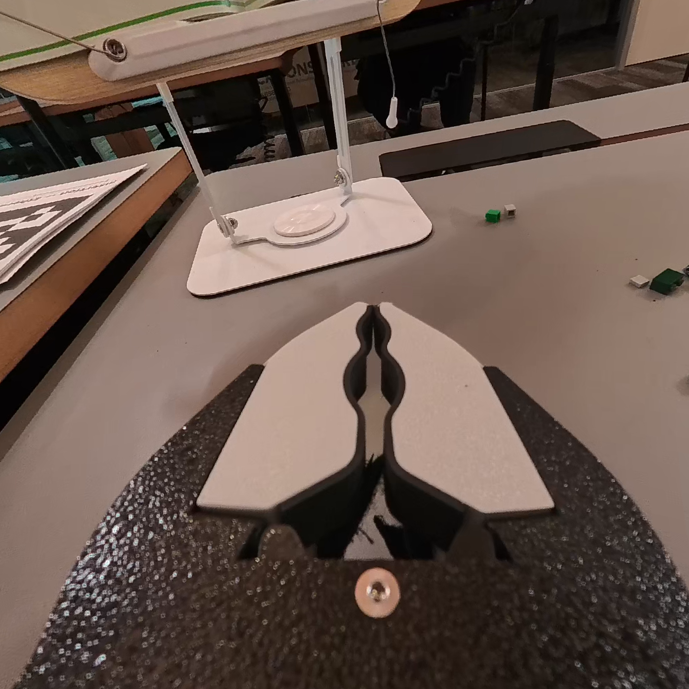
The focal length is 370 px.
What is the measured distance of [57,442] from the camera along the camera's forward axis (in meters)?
0.242

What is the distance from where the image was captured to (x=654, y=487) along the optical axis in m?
0.146

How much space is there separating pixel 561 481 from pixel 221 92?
181.2 cm

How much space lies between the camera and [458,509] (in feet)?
0.209

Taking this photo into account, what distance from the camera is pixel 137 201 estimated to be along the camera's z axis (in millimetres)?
431

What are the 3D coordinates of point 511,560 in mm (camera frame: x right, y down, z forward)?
(26, 33, 56)

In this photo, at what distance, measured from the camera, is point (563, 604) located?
0.047 meters

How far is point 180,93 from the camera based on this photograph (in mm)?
1538

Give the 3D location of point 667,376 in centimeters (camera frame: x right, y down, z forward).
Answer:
(16.6, 1.6, 17.8)

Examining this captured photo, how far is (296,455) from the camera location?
2.93 inches

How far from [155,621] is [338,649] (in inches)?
0.92

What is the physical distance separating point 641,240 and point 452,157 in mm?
259

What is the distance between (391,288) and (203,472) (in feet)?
0.751

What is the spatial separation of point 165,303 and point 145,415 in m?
0.127

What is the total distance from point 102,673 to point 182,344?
0.849ft

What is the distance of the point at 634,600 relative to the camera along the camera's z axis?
0.050 meters

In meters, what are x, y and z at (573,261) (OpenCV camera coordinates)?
(0.169, -0.061, 0.258)

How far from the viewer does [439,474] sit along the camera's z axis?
0.226ft
